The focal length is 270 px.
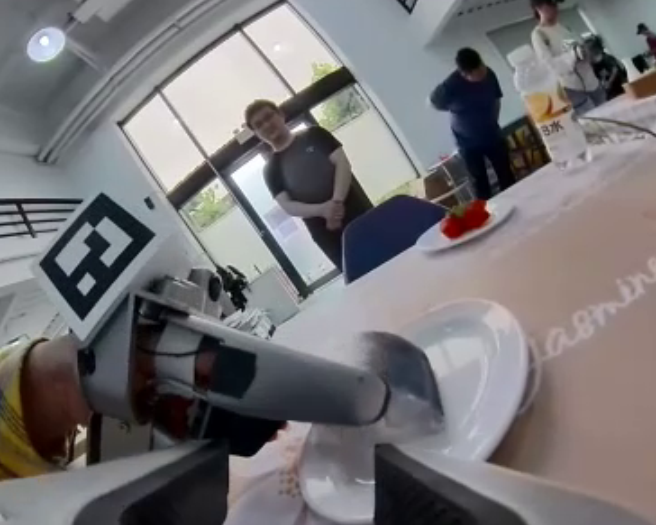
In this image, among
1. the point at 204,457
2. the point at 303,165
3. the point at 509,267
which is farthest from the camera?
the point at 303,165

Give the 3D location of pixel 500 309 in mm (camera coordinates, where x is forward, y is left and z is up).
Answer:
(167, -116, -28)

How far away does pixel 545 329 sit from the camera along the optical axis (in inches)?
5.77

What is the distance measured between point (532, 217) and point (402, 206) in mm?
650

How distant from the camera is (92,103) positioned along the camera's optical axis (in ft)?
10.15

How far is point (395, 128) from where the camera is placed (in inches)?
149.69

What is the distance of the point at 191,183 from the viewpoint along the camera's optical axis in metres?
4.09

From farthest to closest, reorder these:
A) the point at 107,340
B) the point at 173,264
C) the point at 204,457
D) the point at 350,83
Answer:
1. the point at 350,83
2. the point at 173,264
3. the point at 107,340
4. the point at 204,457

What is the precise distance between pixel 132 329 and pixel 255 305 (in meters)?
4.02

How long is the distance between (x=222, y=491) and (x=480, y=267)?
0.955 ft

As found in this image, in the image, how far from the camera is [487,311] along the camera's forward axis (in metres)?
0.18

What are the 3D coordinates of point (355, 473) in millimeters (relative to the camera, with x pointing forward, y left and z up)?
(116, -17, -108)

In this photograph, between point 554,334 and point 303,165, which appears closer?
point 554,334

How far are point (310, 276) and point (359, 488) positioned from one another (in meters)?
4.34

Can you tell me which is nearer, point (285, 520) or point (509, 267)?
point (285, 520)

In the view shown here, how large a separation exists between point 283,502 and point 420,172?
4213mm

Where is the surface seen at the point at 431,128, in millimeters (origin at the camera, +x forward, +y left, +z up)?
(3752, -1494, 1934)

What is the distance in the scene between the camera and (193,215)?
13.756 ft

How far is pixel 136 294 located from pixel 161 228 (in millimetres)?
35

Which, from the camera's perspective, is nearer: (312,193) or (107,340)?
(107,340)

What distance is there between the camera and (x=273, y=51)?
3.80 meters

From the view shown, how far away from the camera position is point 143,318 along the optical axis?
11.1 cm

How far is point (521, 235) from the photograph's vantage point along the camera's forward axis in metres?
0.28
